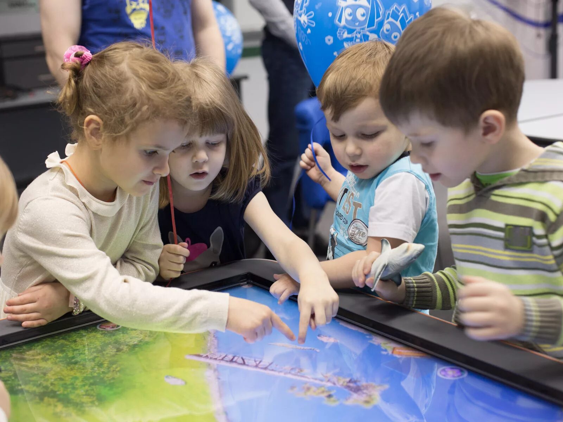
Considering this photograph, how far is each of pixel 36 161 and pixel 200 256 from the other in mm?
2450

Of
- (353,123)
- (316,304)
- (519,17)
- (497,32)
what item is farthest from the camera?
(519,17)

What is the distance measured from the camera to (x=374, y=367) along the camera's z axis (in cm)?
82

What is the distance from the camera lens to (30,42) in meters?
4.16

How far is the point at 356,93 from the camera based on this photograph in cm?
106

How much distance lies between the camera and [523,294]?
81 cm

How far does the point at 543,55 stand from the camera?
544 cm

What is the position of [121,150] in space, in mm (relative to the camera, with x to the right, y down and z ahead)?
(-246, -93, 968)

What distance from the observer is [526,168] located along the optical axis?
80 centimetres

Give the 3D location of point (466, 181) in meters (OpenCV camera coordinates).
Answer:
(0.26, -0.04, 0.90)

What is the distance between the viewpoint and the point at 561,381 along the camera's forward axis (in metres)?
0.70

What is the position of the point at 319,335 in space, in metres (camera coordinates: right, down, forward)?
(0.06, 0.18, 0.92)

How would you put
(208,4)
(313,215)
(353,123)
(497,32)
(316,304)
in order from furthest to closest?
(313,215)
(208,4)
(353,123)
(316,304)
(497,32)

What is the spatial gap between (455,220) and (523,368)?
24 centimetres

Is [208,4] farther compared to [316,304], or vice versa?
[208,4]

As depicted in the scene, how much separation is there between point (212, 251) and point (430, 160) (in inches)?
23.9

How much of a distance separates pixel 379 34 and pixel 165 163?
0.71 m

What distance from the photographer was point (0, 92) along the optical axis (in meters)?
3.64

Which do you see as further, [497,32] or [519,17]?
[519,17]

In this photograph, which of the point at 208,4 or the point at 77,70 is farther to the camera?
the point at 208,4

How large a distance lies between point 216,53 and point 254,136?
0.55 metres

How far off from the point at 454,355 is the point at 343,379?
0.47 feet

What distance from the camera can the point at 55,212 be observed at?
942 millimetres
